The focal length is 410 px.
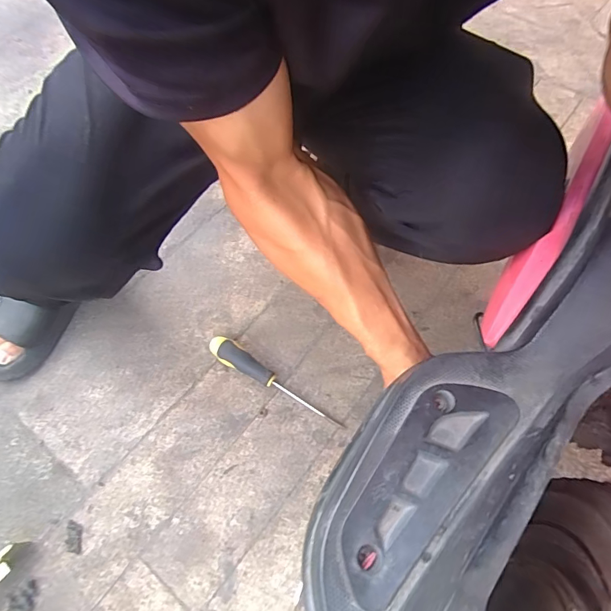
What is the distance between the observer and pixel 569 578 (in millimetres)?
258

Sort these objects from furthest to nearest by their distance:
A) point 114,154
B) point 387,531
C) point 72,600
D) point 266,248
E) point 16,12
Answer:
point 16,12
point 72,600
point 266,248
point 114,154
point 387,531

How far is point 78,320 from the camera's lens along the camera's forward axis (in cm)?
63.6

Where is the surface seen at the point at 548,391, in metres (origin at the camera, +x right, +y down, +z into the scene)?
(0.149, 0.053, 0.251)

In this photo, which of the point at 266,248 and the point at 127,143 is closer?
the point at 127,143

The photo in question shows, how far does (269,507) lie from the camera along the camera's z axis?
52.2cm

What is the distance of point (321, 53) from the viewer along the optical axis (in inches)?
8.90

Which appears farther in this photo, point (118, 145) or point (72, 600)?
point (72, 600)

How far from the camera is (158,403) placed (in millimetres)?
581

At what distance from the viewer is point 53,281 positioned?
11.56 inches

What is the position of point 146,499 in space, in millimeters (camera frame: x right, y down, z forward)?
(-203, 248, 523)

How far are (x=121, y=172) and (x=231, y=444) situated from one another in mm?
387

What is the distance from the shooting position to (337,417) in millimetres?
574

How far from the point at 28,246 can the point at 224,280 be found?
40.6 centimetres

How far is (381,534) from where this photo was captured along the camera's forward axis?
0.216m

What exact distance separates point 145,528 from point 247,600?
5.92 inches

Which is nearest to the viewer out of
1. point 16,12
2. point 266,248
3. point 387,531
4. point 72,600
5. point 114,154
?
point 387,531

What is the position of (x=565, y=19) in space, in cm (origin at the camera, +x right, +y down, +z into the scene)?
(63.9, -70.1, 100.4)

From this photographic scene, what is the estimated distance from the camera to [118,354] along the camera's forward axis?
2.021 feet

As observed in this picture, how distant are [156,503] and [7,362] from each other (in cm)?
29.4

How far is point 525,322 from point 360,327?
13.0cm

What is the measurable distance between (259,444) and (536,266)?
1.345ft

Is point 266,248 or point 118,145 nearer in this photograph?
point 118,145
